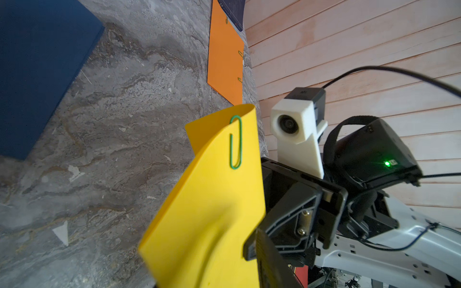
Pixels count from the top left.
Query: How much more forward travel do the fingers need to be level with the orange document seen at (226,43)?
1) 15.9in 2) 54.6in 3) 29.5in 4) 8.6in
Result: 1
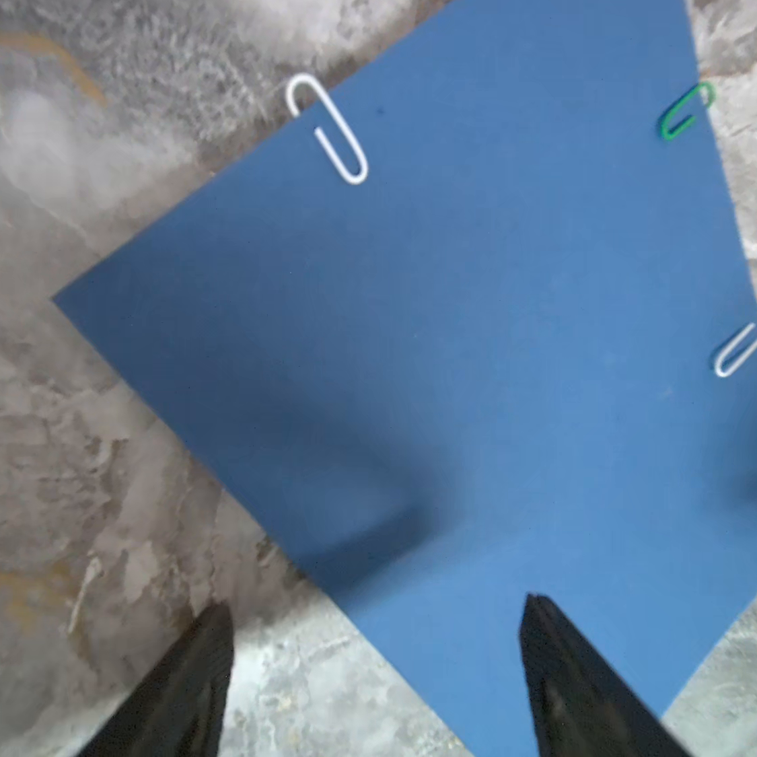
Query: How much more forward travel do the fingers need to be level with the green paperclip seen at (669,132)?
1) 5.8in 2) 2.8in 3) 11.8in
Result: 2
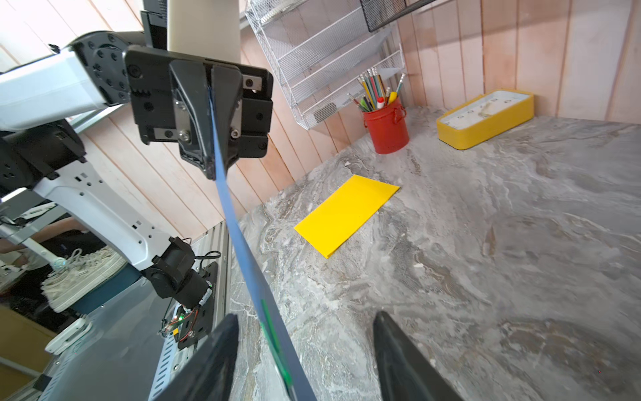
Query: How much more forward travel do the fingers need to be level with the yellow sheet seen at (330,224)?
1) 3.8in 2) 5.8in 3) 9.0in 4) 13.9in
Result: 4
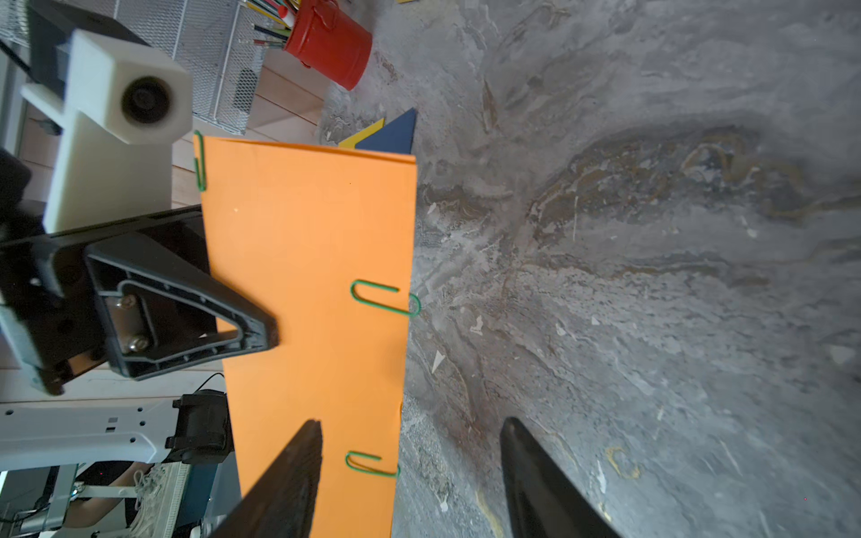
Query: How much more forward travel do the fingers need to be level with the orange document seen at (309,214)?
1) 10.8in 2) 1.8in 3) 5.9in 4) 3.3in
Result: 2
